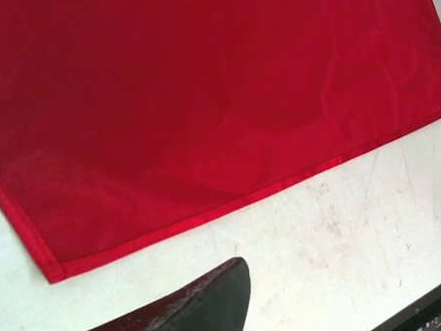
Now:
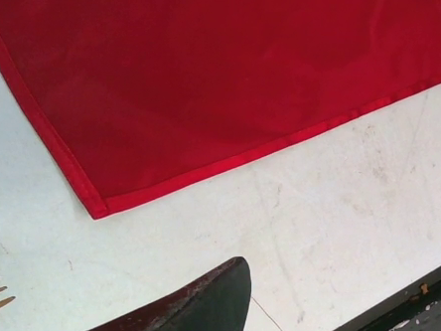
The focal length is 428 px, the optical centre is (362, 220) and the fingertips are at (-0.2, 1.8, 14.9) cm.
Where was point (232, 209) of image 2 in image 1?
[190, 267]
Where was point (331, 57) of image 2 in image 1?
[285, 122]
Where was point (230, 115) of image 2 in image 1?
[189, 179]
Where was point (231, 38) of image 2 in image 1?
[191, 108]
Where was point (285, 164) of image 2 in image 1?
[242, 223]
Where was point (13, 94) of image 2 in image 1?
out of view
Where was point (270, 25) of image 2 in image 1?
[228, 95]
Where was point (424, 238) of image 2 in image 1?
[379, 287]
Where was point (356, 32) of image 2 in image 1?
[308, 99]
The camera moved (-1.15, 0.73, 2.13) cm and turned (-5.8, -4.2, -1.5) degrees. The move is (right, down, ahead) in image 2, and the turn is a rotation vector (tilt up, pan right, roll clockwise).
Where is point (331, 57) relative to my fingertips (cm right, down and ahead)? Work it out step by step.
Same point in image 1: (285, 122)
Lens distortion: small
With the camera's turn undone = (285, 122) rotated by (5.8, 4.2, 1.5) degrees = (318, 75)
Disparity in y = 75 - 57 = 18 px
Pixels from centre = 75 - 220 = -145 px
Depth = (focal length * move down - pixels from centre * move ahead) / disparity = (428 * 0.73 - (-145) * 2.13) / 18 = (312.44 - (-308.85)) / 18 = 621.29 / 18 = 34.5 cm
Right of the camera = (x - centre x) * depth / focal length = (331 - 362) * 34.5 / 428 = -2.5 cm
Down from the camera = (y - centre y) * depth / focal length = (57 - 220) * 34.5 / 428 = -13.1 cm
From the fingertips = (right, down, depth) - fingertips = (-2.5, -13.1, 34.5) - (-0.2, 1.8, 14.9) = (-2.3, -14.9, 19.6) cm
If I closed now, would that point be between the fingertips? no
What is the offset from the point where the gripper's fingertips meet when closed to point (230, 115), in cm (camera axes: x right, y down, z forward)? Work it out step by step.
Same point in image 1: (189, 179)
Lens distortion: small
With the camera's turn undone = (189, 179) rotated by (5.8, 4.2, 1.5) degrees = (224, 132)
Disparity in y = 132 - 115 = 17 px
Pixels from centre = 132 - 220 = -88 px
Depth = (focal length * move down - pixels from centre * move ahead) / disparity = (428 * 0.73 - (-88) * 2.13) / 17 = (312.44 - (-187.44)) / 17 = 499.88 / 17 = 29.4 cm
Right of the camera = (x - centre x) * depth / focal length = (230 - 362) * 29.4 / 428 = -9.1 cm
Down from the camera = (y - centre y) * depth / focal length = (115 - 220) * 29.4 / 428 = -7.2 cm
From the fingertips = (right, down, depth) - fingertips = (-9.1, -7.2, 29.4) - (-0.2, 1.8, 14.9) = (-8.9, -9.0, 14.5) cm
If I closed now, would that point be between the fingertips? no
